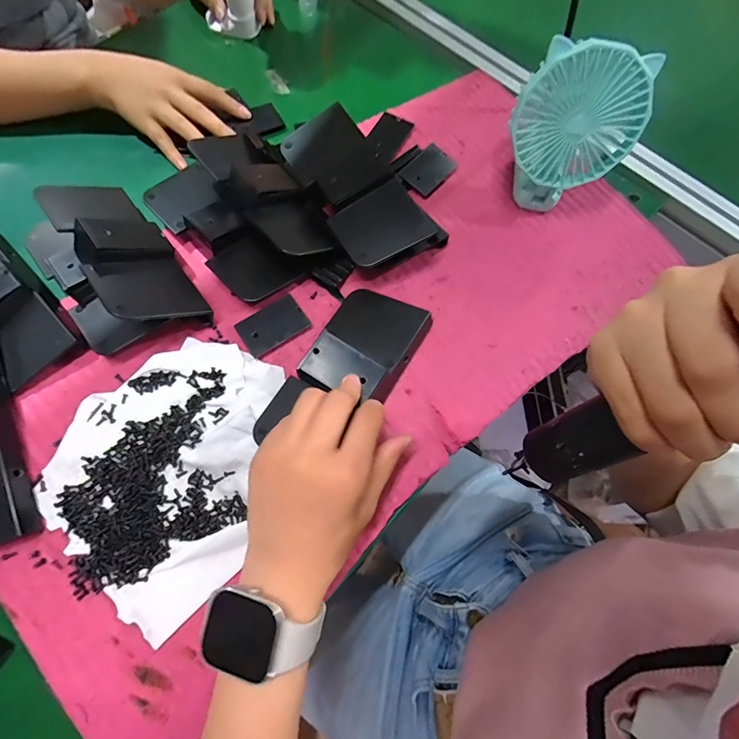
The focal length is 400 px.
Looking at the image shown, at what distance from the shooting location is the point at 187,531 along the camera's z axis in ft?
0.916

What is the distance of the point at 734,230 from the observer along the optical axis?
0.401 meters

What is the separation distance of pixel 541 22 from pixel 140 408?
1203 mm

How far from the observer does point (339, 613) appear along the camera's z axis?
477mm

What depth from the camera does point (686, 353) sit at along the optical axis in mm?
152

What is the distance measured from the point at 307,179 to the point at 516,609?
0.389m

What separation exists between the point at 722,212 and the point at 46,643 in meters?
0.682

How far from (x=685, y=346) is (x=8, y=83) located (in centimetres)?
58.8

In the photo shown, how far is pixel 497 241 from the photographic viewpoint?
0.375m

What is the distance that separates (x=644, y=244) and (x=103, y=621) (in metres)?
0.537

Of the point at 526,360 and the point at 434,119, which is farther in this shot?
the point at 434,119

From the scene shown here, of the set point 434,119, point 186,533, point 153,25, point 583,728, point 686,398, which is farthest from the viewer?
point 153,25

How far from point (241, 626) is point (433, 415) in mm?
188

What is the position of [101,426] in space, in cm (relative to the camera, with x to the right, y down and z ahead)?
(-20.5, 4.3, 30.2)

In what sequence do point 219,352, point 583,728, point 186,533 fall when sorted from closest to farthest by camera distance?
point 583,728, point 186,533, point 219,352

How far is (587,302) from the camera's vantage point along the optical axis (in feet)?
1.184

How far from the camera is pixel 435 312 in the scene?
13.88 inches

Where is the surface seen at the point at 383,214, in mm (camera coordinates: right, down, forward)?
(12, -132, 336)

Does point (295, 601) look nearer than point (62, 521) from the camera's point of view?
Yes

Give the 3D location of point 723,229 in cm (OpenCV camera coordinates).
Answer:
(36.1, -14.3, 40.3)

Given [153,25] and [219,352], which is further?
[153,25]

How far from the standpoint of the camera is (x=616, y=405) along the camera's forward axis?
0.587 ft

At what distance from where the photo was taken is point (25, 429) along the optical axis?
30.1 cm
